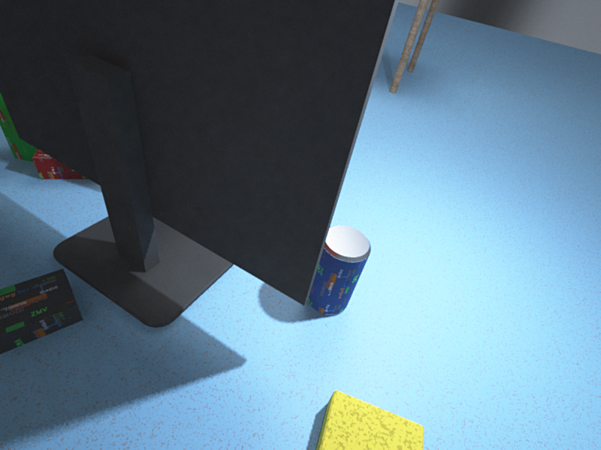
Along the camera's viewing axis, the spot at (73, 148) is 45.0 cm out.
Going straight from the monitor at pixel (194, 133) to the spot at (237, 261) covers 15.3 cm.
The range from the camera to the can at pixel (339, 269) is 41.9 cm.
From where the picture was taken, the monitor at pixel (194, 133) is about 32.0 cm away.
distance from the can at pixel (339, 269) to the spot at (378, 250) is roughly 21.1 cm
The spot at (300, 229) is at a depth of 31.5 cm.
